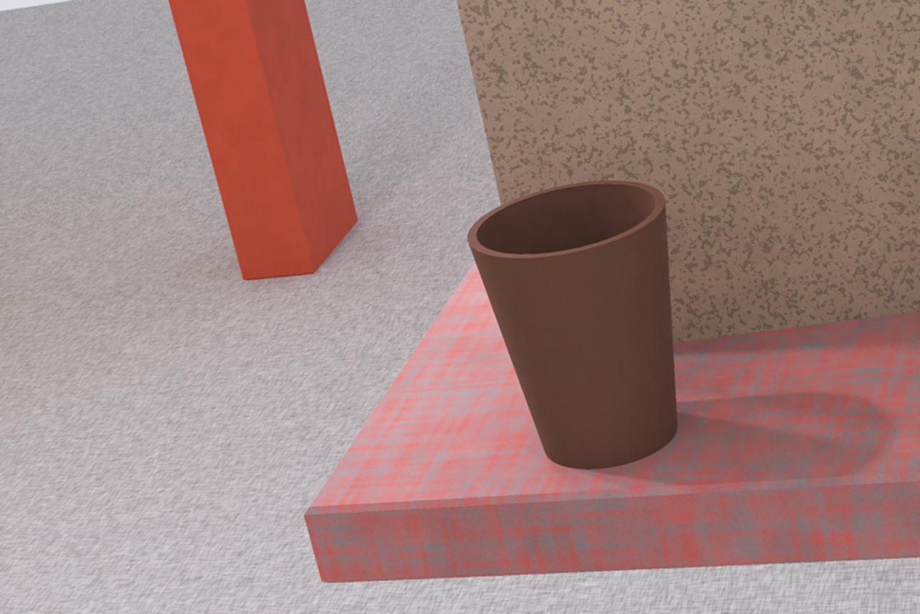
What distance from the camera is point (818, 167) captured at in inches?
29.31

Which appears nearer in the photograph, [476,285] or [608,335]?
[608,335]

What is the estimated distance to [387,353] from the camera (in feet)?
10.138

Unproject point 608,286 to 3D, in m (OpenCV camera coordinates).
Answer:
(0.047, -0.006, 0.667)

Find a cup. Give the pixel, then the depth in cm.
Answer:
(586, 316), 67.0 cm

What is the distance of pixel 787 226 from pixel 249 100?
266.6cm

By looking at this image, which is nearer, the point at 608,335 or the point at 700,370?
the point at 608,335

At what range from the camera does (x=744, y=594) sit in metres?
2.260

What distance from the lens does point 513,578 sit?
2398 mm

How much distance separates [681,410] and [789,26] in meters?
0.136

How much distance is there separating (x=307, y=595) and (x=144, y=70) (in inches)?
108.84

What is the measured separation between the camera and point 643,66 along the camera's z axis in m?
0.740

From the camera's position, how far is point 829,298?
2.504ft

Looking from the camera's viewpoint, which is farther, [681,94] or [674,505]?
[681,94]

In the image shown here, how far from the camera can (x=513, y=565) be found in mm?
703

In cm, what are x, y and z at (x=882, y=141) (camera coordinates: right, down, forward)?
(14.6, -5.7, 73.7)

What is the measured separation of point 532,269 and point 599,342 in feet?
0.109

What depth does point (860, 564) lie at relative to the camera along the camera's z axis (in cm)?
226.7
